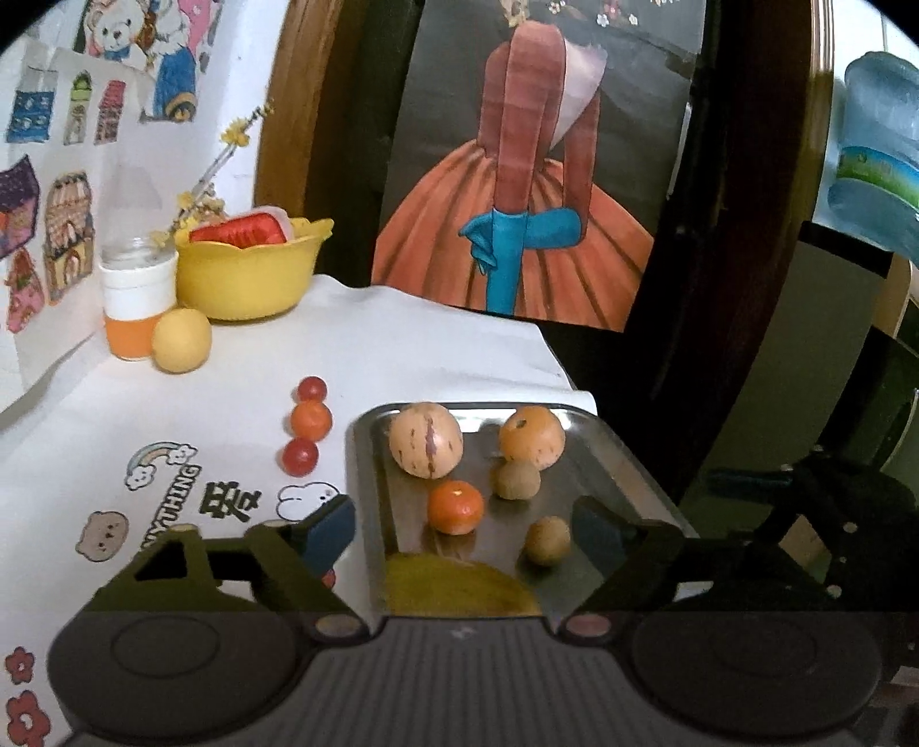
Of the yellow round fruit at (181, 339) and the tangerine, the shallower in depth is the tangerine.
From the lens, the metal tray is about 326 millimetres away.
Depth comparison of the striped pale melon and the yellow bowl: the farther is the yellow bowl.
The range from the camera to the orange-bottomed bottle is 283 millimetres.
